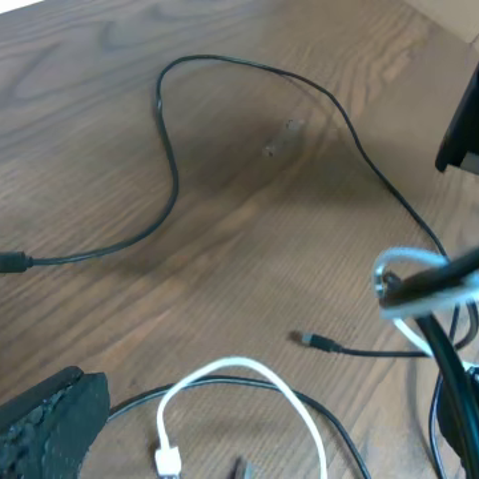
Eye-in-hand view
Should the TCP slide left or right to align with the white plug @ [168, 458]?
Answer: left
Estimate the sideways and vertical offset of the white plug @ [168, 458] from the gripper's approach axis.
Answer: left 7.0 cm / down 17.9 cm
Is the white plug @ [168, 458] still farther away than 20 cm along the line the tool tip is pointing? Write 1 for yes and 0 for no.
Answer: 0
